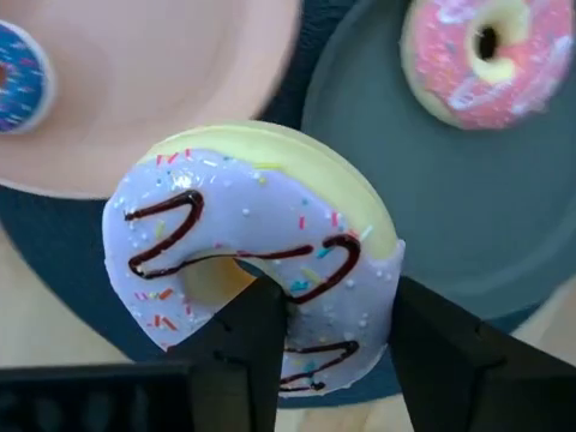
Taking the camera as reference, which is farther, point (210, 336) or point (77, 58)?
point (77, 58)

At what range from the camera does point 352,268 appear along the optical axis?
0.082 metres

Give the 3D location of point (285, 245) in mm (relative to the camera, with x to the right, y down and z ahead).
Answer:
(-1, 6, 81)

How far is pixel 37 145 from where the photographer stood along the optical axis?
176 millimetres

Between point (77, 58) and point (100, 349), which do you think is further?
point (100, 349)

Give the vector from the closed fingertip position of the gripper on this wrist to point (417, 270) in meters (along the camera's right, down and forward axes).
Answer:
(0.060, 0.011, 0.111)

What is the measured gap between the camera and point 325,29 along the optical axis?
19.8cm

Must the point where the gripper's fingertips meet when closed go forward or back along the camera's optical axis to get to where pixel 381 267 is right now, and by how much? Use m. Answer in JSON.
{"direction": "back", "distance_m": 0.026}

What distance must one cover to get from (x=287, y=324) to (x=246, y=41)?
147 mm

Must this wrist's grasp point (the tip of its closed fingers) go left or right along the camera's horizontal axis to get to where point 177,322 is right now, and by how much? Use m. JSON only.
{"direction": "left", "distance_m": 0.041}

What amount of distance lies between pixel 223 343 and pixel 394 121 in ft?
0.566

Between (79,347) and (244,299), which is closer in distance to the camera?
(244,299)

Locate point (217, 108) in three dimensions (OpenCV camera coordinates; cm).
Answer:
(-3.3, -5.0, 18.3)

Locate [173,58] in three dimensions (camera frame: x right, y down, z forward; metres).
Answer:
(-0.055, -0.076, 0.189)

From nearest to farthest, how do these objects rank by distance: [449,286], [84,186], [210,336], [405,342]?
[210,336]
[405,342]
[84,186]
[449,286]

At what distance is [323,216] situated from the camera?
7.8 centimetres

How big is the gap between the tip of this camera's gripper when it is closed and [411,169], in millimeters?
125

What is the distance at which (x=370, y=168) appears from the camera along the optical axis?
0.207 m

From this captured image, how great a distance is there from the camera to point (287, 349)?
0.312ft

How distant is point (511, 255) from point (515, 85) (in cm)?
9.3

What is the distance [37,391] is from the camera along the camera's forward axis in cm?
3.5

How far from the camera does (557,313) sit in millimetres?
246

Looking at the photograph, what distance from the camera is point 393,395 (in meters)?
0.250

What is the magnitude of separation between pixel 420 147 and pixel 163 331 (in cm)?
16.7

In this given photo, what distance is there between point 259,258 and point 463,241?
16.7 centimetres

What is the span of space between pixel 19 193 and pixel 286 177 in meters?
0.187

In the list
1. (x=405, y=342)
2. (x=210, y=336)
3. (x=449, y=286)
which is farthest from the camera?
(x=449, y=286)
